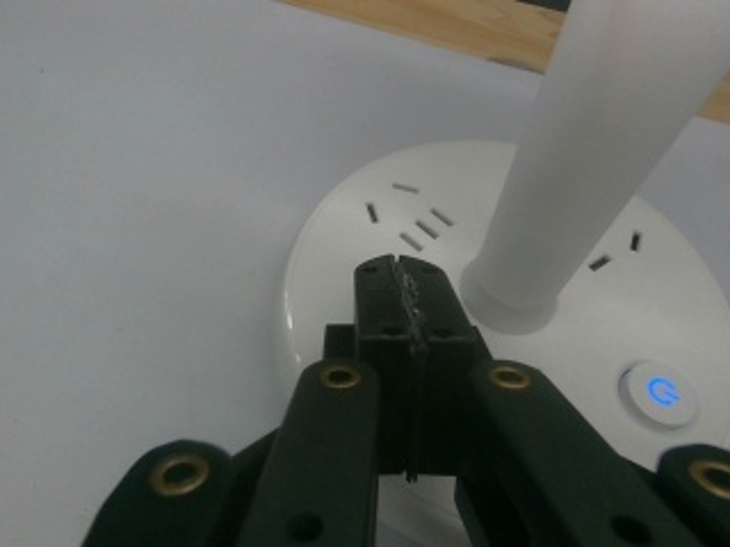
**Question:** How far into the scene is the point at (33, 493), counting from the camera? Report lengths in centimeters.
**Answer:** 12.2 cm.

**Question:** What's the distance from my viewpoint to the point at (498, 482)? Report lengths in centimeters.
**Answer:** The camera is 6.6 cm from the point at (498, 482).

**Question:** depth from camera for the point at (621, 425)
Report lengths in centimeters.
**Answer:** I'd estimate 11.0 cm.

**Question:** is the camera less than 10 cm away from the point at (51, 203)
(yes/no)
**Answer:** No.

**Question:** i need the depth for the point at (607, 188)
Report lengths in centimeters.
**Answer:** It's roughly 8.5 cm from the lens.

